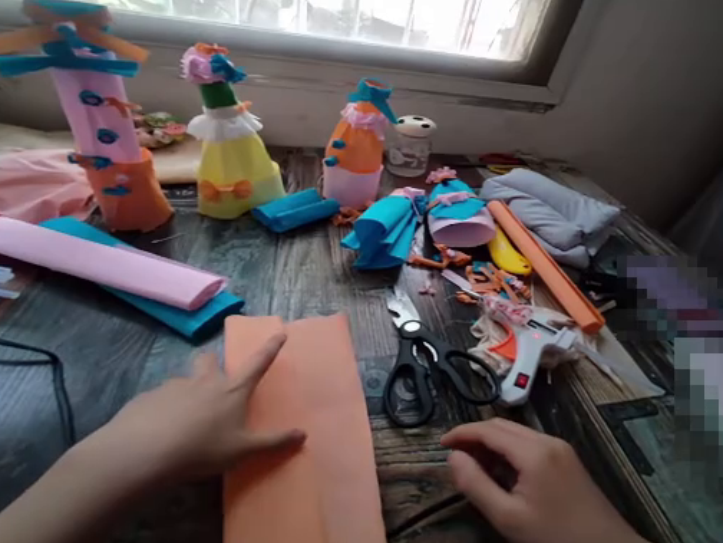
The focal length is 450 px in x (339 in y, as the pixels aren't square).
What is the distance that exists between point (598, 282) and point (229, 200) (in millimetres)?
469

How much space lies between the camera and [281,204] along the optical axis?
584mm

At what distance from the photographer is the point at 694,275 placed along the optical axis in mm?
563

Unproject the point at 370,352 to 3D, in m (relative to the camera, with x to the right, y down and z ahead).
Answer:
(0.013, 0.092, 0.442)

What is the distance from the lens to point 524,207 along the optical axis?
596mm

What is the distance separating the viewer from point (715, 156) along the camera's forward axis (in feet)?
2.853

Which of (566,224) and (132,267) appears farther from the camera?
(566,224)

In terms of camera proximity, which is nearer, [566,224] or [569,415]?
[569,415]

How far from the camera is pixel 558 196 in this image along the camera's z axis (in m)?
0.593

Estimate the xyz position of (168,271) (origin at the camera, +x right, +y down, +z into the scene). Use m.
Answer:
(-0.171, -0.007, 0.465)

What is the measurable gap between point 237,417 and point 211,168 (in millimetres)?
364

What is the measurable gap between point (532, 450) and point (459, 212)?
1.167ft

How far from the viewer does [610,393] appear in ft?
1.366

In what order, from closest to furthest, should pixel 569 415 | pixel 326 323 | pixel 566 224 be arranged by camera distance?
pixel 569 415, pixel 326 323, pixel 566 224

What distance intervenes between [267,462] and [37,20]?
0.463 metres

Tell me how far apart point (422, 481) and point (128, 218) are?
17.95 inches

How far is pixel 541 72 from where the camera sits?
0.689 m

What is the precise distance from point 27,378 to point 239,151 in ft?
1.059

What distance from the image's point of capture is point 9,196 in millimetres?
530

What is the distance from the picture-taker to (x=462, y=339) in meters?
0.460

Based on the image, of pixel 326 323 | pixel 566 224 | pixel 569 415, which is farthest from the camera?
pixel 566 224

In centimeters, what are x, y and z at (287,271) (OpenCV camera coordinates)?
(-7.7, -0.6, 53.0)
